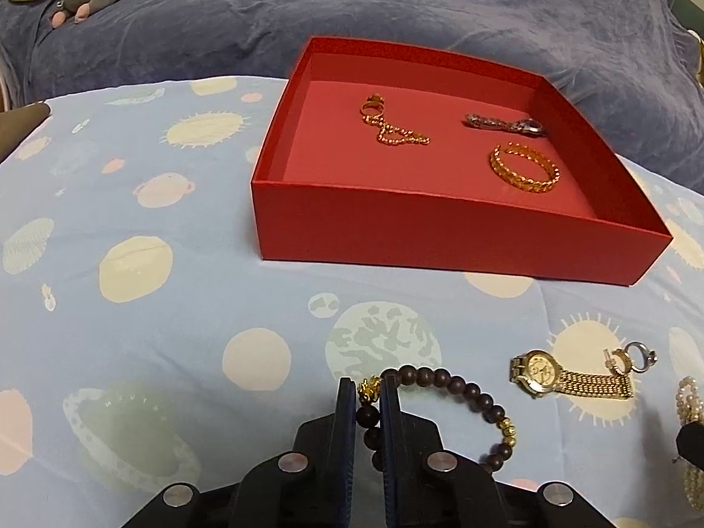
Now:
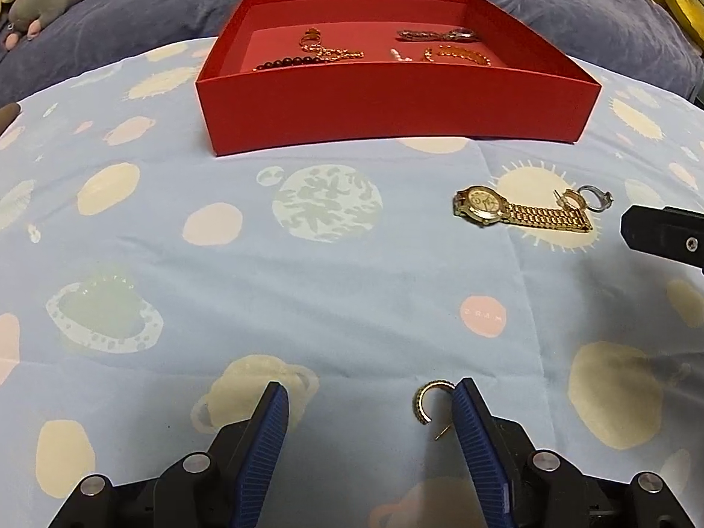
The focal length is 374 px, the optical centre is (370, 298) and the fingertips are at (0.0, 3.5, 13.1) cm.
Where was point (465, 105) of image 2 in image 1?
[537, 249]
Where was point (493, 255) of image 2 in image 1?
[540, 430]
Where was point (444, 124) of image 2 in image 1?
[512, 264]
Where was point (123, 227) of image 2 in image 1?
[152, 333]
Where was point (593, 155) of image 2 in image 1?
[644, 300]
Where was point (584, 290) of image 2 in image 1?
[614, 470]
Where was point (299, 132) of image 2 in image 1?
[358, 252]
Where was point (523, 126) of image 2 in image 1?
[587, 270]
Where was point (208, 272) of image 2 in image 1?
[252, 422]
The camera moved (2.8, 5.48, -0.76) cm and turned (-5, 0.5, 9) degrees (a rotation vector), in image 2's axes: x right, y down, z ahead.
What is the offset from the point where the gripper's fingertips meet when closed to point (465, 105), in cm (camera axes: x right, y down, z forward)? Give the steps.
Match in image 1: (537, 249)
Lens distortion: too large to triangulate
Estimated depth ≈ 18.8 cm
Right of the camera ≈ 5.4 cm
Down from the camera ≈ -11.0 cm
Offset = (right, down, depth) - fingertips = (5.4, -11.0, 18.8) - (0.0, 3.5, 13.1) = (5.4, -14.5, 5.7) cm
Would closing now pinch that exact spot? no
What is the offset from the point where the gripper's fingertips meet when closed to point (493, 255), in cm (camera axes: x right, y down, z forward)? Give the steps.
Match in image 1: (540, 430)
Lens distortion: too large to triangulate
Estimated depth ≈ 16.3 cm
Right of the camera ≈ 5.6 cm
Down from the camera ≈ -1.9 cm
Offset = (right, down, depth) - fingertips = (5.6, -1.9, 16.3) - (0.0, 3.5, 13.1) = (5.6, -5.4, 3.2) cm
Would closing now pinch that exact spot? no
